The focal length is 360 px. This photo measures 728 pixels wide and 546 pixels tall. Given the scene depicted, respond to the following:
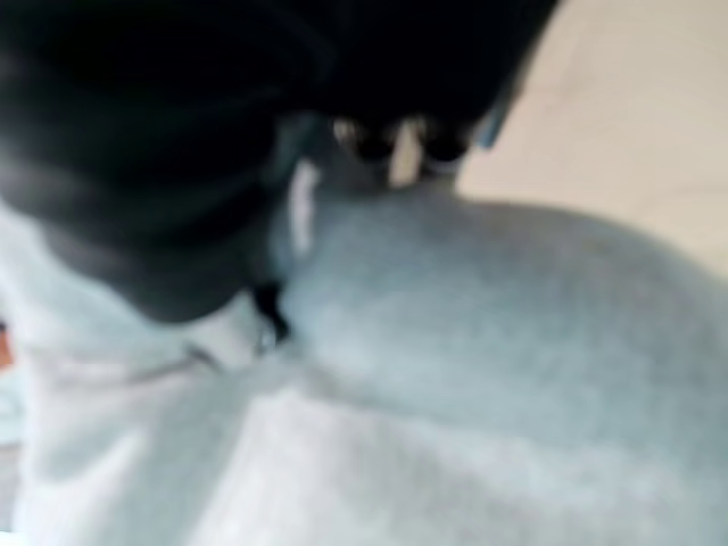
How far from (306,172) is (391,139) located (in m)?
0.026

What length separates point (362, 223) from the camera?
3.30 inches

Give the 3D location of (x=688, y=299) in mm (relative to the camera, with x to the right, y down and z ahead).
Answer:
(63, 2, 66)

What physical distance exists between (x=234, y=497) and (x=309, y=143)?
8.3cm

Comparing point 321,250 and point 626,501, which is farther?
point 321,250

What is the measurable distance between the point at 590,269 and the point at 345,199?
5.4 cm

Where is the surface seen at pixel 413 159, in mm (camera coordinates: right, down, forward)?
(20, -39, 106)

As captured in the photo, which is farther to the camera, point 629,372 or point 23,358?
point 23,358

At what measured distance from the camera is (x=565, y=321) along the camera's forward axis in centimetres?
6.7

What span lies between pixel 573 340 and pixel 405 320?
31mm

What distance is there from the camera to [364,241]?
0.270 feet

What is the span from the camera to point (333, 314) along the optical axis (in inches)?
3.23

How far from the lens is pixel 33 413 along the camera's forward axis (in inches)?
3.73

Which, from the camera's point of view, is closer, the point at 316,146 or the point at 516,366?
the point at 516,366

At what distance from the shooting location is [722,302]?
0.215ft

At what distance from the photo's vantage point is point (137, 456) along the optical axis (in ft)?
0.282

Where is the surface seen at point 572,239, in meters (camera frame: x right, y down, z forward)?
(0.045, -0.010, 0.072)

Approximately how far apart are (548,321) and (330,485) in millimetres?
53

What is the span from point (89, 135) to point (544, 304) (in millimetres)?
79

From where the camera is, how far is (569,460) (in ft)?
0.213

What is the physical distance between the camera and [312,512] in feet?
0.231
